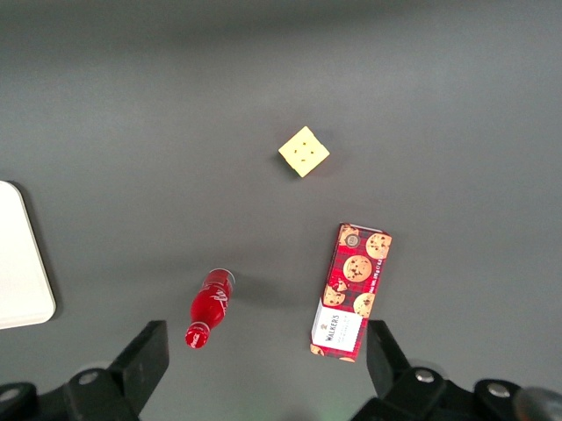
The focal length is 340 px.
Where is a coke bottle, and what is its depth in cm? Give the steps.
Location: (210, 310)
Opposite edges: (192, 303), (225, 314)
Apparent span = sqrt((225 - 192)^2 + (314 - 303)^2) = 35 px
Actual span: about 5.1 cm
Depth = focal length * actual span / apparent span = 340 * 5.1 / 35 = 49.5 cm
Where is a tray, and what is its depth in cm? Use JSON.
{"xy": [18, 272], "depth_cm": 60.6}
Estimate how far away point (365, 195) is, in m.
0.586
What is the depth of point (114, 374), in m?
0.106
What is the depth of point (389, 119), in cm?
56.2
